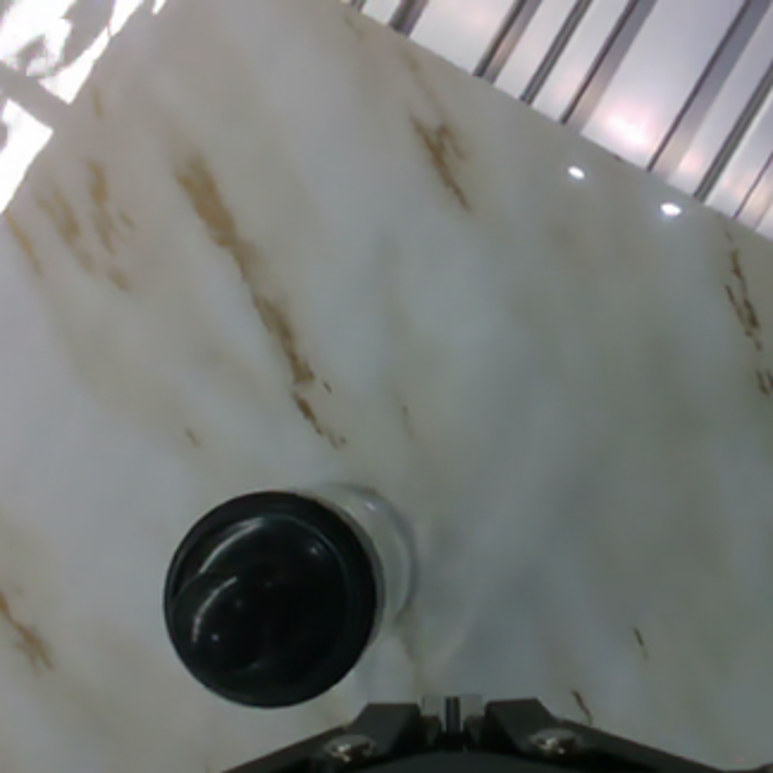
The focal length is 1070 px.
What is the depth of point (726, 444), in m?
0.427
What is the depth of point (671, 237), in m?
0.431
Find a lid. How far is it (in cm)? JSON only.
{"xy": [270, 571], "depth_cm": 30.1}
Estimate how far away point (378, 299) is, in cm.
43.5
